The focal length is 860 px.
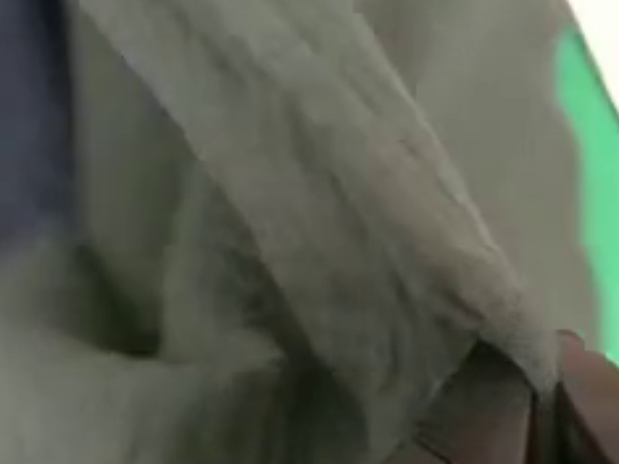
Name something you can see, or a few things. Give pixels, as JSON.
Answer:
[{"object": "dark green garment", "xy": [457, 344]}]

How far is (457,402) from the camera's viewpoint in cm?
8.2

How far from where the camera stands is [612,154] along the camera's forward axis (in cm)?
31.9

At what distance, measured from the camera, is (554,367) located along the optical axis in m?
0.089

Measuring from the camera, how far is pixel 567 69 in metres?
0.320
